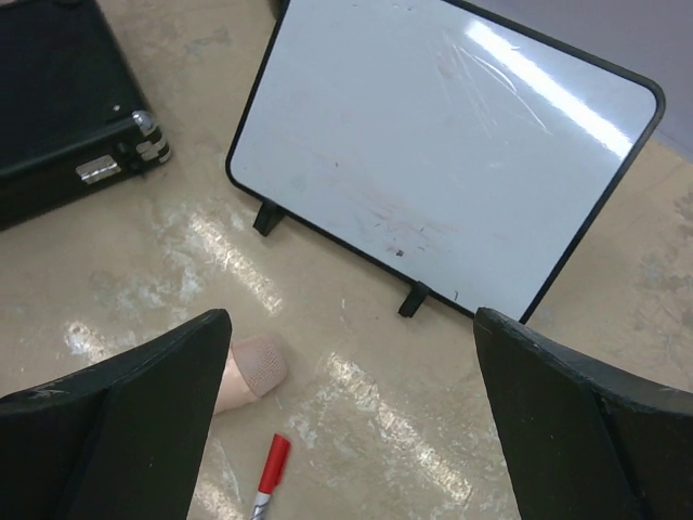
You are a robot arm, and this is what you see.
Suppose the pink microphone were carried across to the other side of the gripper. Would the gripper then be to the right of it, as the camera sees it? No.
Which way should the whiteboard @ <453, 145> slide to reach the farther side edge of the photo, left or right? Left.
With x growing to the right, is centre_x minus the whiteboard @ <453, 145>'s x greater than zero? No.
